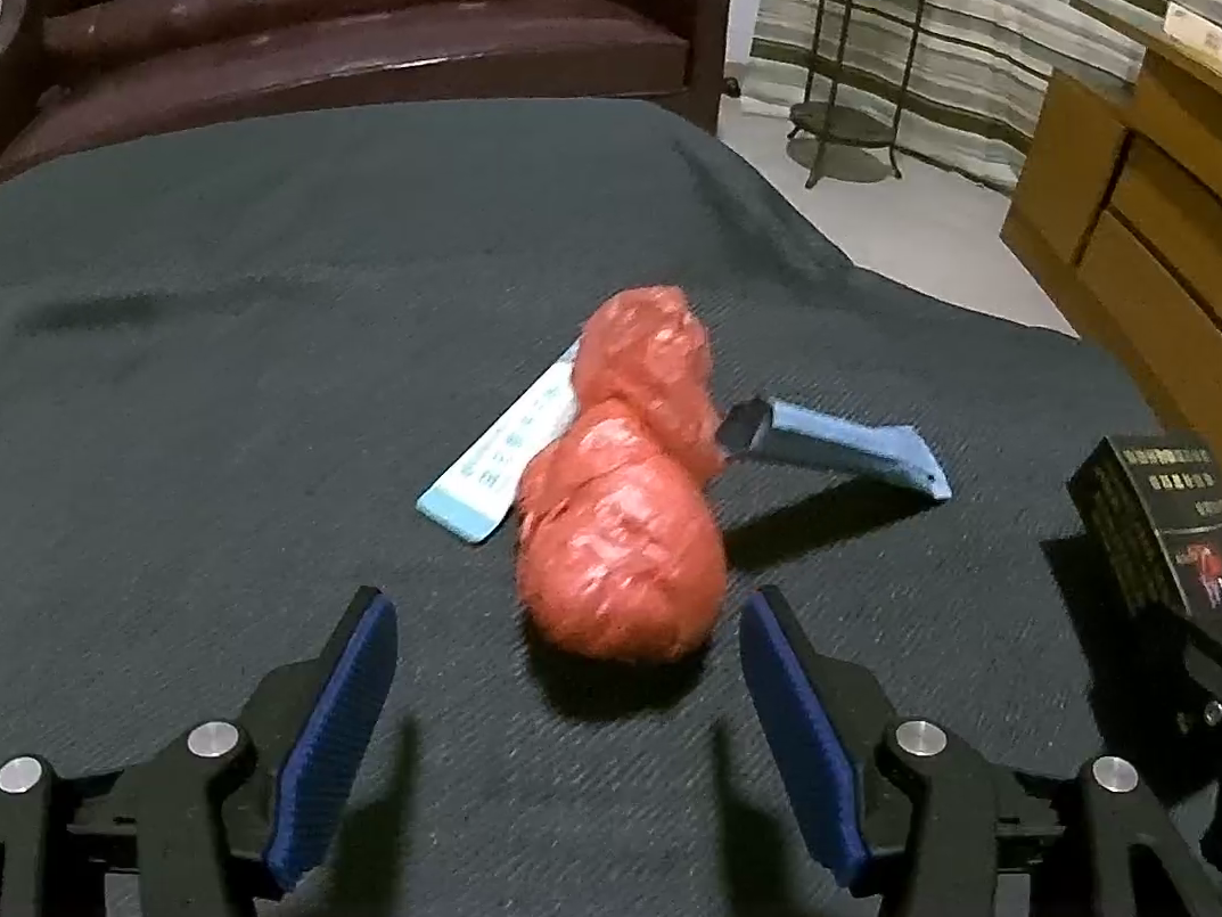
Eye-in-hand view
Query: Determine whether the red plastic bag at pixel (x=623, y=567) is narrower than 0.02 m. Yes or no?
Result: No.
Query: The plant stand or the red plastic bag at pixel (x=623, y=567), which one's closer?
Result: red plastic bag
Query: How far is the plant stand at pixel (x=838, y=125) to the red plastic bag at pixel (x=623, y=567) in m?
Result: 1.838
